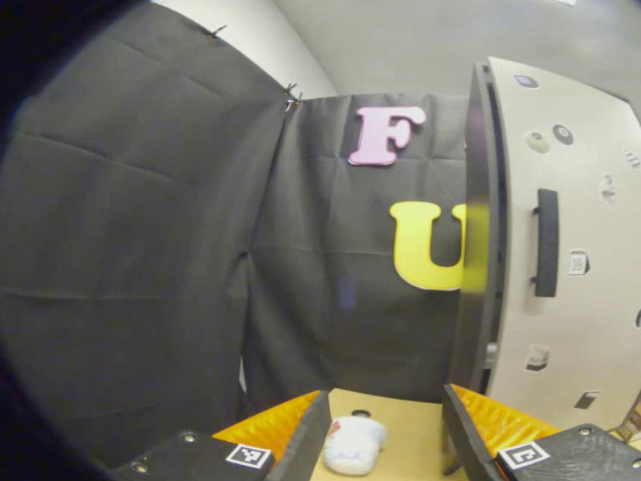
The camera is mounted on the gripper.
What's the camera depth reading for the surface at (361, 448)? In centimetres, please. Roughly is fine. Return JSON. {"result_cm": 39}
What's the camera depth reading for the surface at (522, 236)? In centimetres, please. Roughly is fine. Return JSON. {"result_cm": 29}
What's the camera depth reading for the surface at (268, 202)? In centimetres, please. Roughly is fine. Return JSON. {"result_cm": 110}
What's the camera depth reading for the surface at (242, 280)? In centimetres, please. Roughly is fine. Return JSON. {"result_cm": 101}
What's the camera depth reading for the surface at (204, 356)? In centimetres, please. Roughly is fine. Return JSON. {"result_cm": 80}
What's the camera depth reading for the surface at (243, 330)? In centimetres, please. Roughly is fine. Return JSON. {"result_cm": 99}
